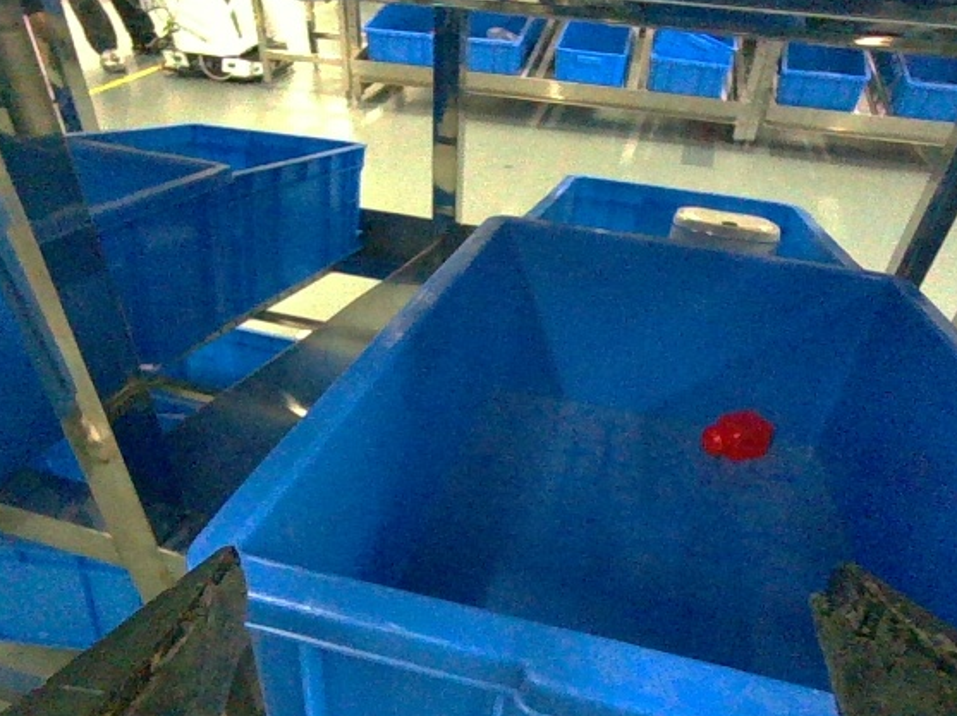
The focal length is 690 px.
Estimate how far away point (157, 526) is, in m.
0.468
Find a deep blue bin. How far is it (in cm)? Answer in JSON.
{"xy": [528, 673], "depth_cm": 19.4}
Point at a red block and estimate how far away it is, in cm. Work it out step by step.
Position in the image: (741, 435)
Edges: (701, 436), (772, 436)
Apparent size = 772 - 701 = 71 px
Actual size ≈ 6.3 cm
Depth = focal length × actual size / apparent size = 690 × 6.3 / 71 = 61.2 cm
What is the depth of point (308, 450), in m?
0.280
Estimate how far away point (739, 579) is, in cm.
49.2
